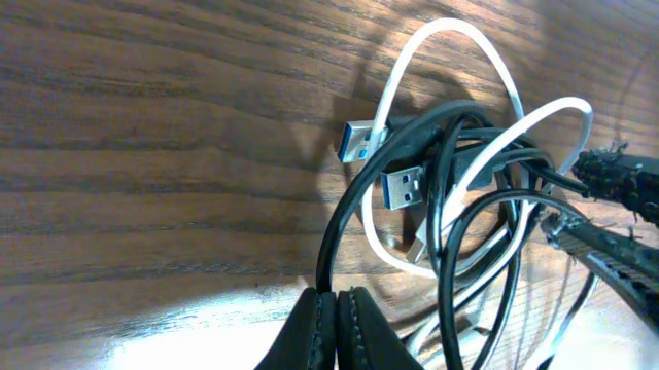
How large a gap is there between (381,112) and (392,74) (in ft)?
0.042

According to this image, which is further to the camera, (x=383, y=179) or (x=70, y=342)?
(x=383, y=179)

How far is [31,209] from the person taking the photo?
0.068 meters

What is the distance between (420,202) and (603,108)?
13.7 cm

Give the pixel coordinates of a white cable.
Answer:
[453, 25]

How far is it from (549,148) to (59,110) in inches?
7.33

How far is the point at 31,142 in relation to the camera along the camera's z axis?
66 mm

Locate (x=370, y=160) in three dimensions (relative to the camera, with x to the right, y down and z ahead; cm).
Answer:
(1.1, -0.7, 9.8)

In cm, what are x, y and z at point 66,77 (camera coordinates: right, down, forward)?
(-5.3, -2.2, 6.6)

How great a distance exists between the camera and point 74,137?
0.069m

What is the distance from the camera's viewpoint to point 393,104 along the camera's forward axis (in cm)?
10.9

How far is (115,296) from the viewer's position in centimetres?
7.9

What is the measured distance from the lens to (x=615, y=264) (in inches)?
4.04

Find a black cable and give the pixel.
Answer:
(332, 236)

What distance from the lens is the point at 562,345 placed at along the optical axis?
217 millimetres

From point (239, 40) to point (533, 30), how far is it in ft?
0.400

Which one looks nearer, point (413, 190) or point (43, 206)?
point (43, 206)

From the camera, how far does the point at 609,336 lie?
256 mm

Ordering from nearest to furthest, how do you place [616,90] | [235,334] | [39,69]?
[39,69] → [235,334] → [616,90]
